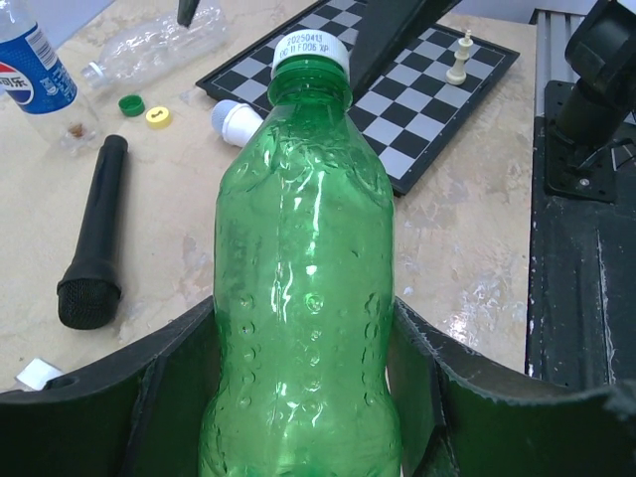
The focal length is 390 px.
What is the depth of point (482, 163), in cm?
45.0
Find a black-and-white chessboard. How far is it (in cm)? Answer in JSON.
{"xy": [409, 114], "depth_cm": 46.6}
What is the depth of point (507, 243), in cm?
39.0
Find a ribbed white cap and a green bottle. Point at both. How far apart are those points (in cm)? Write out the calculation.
Ribbed white cap: pixel (303, 42), depth ≈ 13.7 cm
Green bottle: pixel (301, 407), depth ≈ 9.6 cm
Gap in the image plane ≈ 11.2 cm
Depth gap = 13.7 − 9.6 = 4.1 cm
Distance = √(gap in the image plane² + depth gap²) = √(11.2² + 4.1²) = 11.9 cm
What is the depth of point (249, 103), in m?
0.48
